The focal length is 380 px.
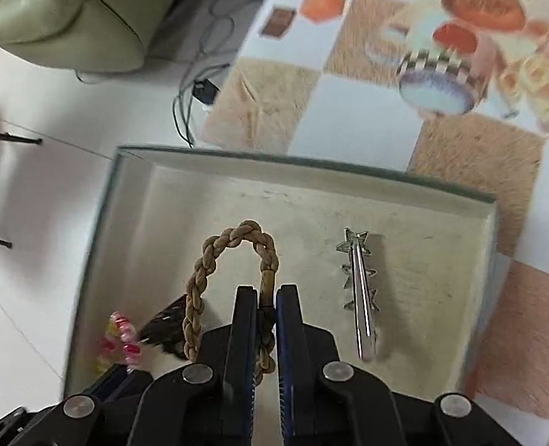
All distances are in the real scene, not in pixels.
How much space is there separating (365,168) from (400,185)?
1.7cm

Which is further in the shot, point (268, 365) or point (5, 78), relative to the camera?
point (5, 78)

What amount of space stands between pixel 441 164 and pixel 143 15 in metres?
0.884

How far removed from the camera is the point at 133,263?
24.3 cm

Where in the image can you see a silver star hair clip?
(359, 294)

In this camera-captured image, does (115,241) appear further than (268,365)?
Yes

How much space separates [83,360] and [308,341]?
19.4 centimetres

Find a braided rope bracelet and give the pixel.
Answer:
(211, 270)

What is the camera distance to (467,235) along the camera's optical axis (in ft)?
0.540

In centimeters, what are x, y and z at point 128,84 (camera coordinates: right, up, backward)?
(-47.5, 44.9, -113.1)

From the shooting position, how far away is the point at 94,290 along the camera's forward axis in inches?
8.71

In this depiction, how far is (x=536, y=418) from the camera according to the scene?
0.134 m

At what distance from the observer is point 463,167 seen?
172 millimetres

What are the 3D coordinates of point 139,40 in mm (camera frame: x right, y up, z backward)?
(-336, 453, -837)

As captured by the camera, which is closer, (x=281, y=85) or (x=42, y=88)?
(x=281, y=85)

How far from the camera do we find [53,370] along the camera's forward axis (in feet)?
3.572

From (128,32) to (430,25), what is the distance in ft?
2.678

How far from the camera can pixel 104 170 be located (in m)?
1.108

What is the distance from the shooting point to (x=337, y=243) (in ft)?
0.621
